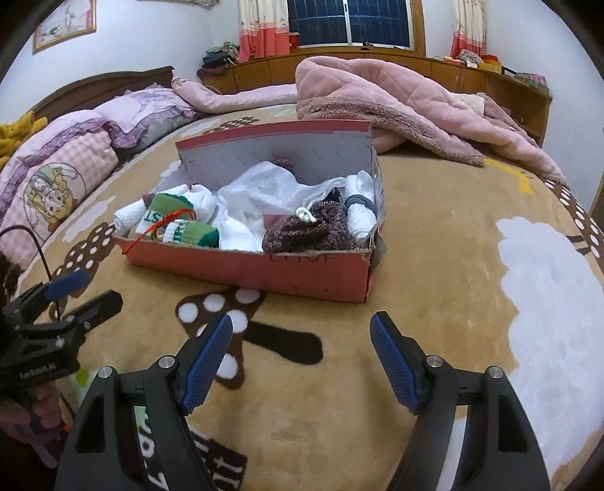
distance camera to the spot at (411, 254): 18.8 cm.
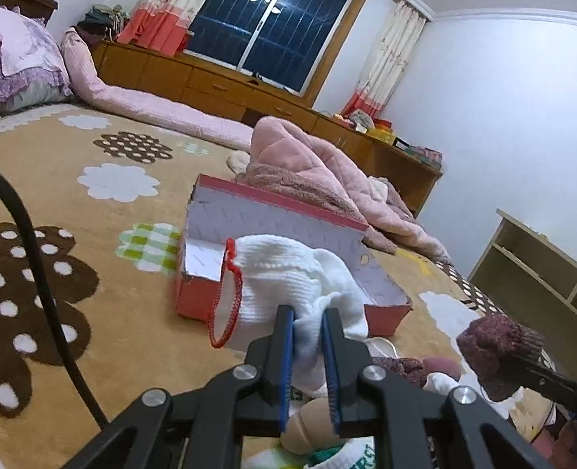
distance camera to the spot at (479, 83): 173.0 cm.
